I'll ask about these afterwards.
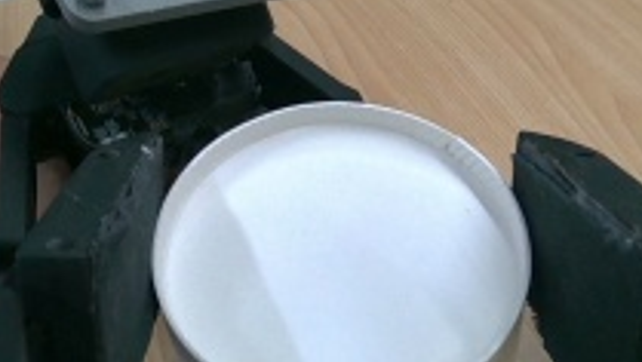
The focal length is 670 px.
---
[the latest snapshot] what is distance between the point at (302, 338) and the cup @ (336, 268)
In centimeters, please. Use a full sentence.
The Euclidean distance from the point at (302, 338) to the cup @ (336, 268) measures 1.0 cm.

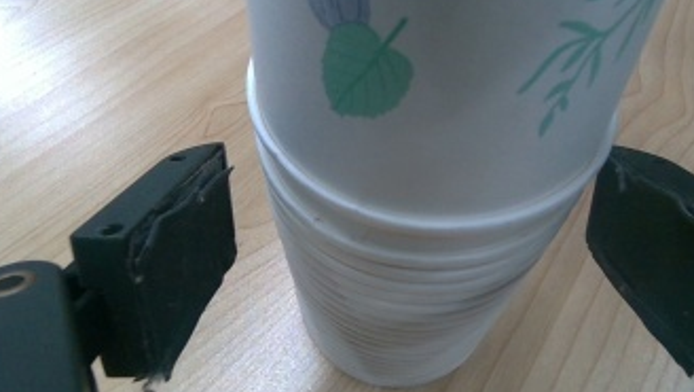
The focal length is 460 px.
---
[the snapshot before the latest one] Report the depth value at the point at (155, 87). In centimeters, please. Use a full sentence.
From the look of it, the point at (155, 87) is 17.3 cm from the camera.

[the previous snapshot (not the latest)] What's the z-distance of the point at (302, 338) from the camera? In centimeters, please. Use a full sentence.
The depth of the point at (302, 338) is 7.9 cm.

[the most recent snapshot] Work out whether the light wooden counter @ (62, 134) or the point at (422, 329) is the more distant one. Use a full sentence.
Measured from the camera, the farther of the light wooden counter @ (62, 134) and the point at (422, 329) is the light wooden counter @ (62, 134).

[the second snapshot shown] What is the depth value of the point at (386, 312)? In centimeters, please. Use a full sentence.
The camera sees the point at (386, 312) at a depth of 9.8 cm.

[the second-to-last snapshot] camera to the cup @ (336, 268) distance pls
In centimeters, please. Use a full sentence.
From the look of it, the cup @ (336, 268) is 8.5 cm from the camera.

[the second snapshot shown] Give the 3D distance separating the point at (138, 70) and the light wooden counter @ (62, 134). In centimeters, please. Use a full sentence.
distance from the point at (138, 70) to the light wooden counter @ (62, 134) is roughly 5.1 cm

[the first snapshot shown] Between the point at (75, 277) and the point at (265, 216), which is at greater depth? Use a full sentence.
Of the pair the point at (75, 277) and the point at (265, 216), the one farther out is the point at (265, 216).

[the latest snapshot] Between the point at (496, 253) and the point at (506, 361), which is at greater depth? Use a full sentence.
From the camera's viewpoint, the farther of the point at (496, 253) and the point at (506, 361) is the point at (506, 361).

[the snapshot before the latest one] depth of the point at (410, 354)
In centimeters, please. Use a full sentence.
The point at (410, 354) sits 7.8 cm from the camera.

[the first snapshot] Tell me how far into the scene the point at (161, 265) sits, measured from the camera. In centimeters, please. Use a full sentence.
From the lens, the point at (161, 265) is about 8.4 cm away.

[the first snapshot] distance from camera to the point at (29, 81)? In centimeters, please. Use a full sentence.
The image puts the point at (29, 81) at a depth of 16.6 cm.

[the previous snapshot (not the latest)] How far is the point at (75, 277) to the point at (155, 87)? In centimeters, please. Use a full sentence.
The estimated distance from the point at (155, 87) to the point at (75, 277) is 11.3 cm.

